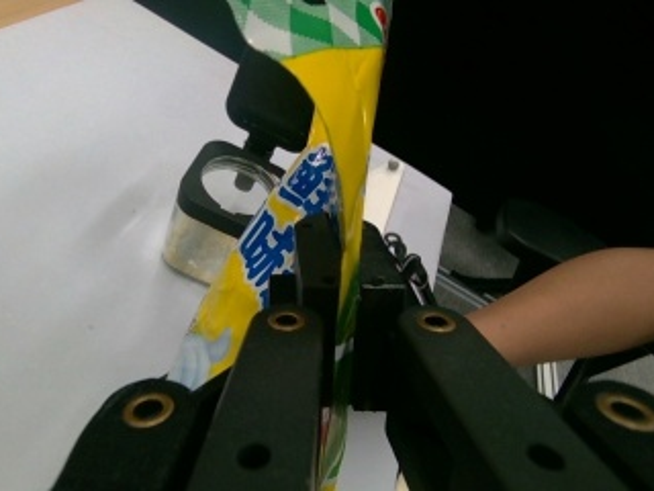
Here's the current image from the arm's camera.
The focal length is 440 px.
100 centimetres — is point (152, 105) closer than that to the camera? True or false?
True
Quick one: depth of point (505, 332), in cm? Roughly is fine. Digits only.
36
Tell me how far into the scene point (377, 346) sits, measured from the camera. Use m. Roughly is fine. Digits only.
0.08
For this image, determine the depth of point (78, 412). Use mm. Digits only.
249
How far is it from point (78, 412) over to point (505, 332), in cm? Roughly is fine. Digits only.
31
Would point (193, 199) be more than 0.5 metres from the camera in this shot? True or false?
False
